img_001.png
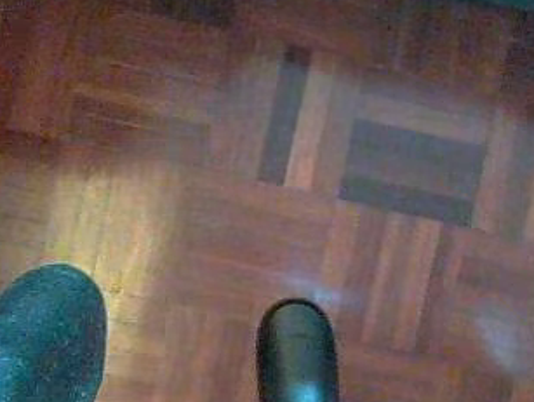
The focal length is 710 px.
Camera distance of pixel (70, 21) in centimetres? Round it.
64 cm
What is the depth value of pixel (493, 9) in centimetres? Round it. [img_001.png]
66 cm
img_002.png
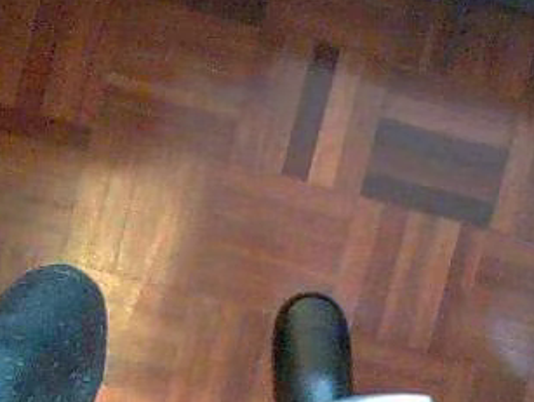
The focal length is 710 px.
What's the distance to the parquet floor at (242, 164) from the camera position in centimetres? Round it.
65 cm
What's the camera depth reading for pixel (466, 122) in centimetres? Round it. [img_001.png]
66 cm
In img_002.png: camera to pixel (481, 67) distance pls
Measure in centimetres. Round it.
66 cm
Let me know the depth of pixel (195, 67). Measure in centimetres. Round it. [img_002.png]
65 cm
